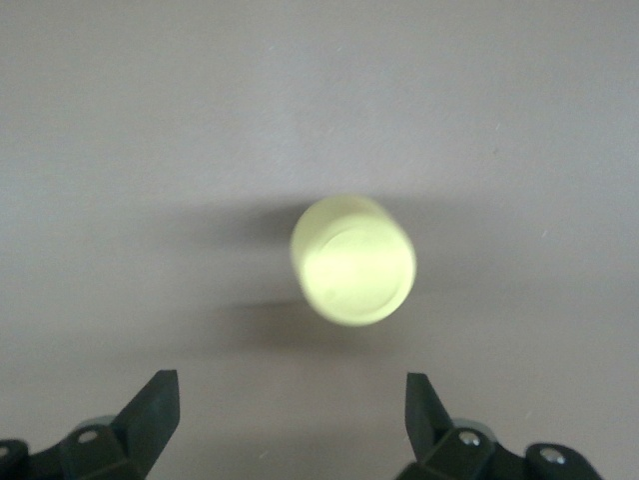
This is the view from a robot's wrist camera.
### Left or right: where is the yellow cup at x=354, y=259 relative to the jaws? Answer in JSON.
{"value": "right"}

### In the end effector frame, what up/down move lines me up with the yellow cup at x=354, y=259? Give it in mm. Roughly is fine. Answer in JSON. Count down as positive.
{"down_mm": -48}

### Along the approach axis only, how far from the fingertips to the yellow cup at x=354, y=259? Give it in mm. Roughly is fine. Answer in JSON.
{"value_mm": 29}

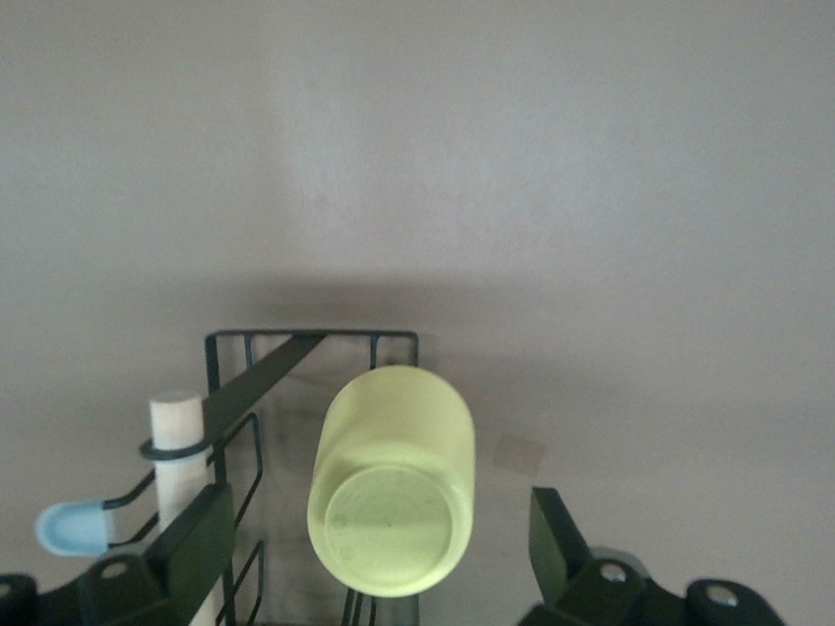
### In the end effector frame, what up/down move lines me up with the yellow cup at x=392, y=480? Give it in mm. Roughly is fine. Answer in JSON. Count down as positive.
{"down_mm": -6}

